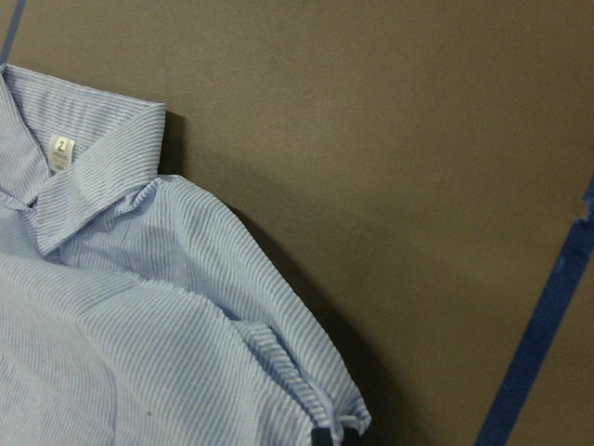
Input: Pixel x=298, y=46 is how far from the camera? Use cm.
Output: approx. 23 cm
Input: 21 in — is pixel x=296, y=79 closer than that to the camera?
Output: yes
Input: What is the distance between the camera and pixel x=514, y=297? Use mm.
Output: approx. 176 mm
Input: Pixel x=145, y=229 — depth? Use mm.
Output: approx. 247 mm
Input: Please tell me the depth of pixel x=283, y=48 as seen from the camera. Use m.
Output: approx. 0.23 m
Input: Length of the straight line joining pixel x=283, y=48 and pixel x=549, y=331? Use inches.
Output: approx. 7 in
